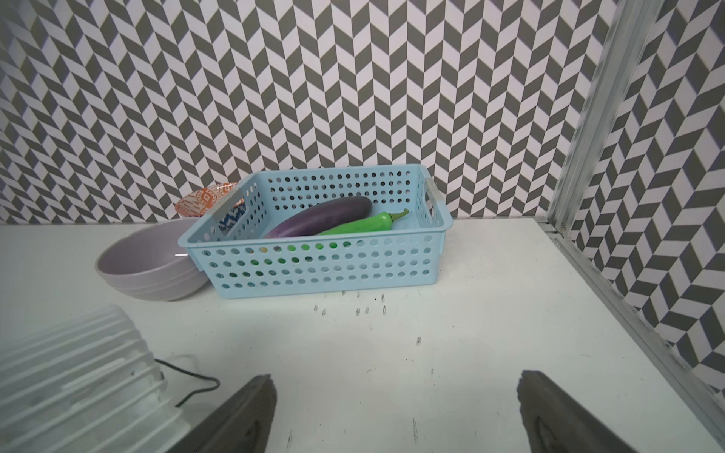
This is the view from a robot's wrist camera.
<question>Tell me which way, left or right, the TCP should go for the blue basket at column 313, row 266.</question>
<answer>Left</answer>
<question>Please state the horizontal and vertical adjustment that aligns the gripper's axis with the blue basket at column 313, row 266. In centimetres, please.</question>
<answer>Left 7 cm, down 7 cm</answer>
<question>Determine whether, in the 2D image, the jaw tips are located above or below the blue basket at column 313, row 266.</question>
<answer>Below</answer>
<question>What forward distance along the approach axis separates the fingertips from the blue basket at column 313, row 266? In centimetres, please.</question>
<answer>Approximately 18 cm</answer>
